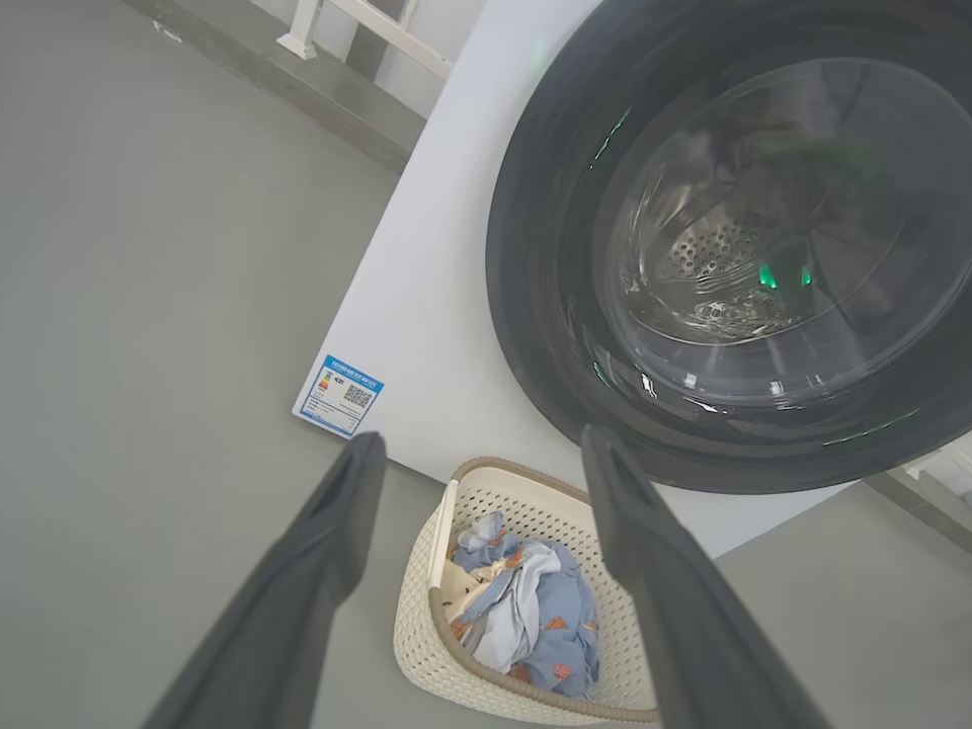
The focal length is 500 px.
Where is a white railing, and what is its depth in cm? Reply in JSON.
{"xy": [392, 28], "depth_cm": 93.7}
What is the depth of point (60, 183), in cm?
62.6
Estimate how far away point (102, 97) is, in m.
0.784
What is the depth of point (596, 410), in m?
0.477
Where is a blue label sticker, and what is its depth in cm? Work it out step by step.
Position in the image: (342, 391)
Endpoints: (313, 384), (366, 410)
Size in the image = √((366 - 313)² + (410 - 384)²) = 59 px
Physical size ≈ 6.3 cm
Distance from the camera = focal length × physical size / size in the image = 500 × 6.3 / 59 = 53.4 cm
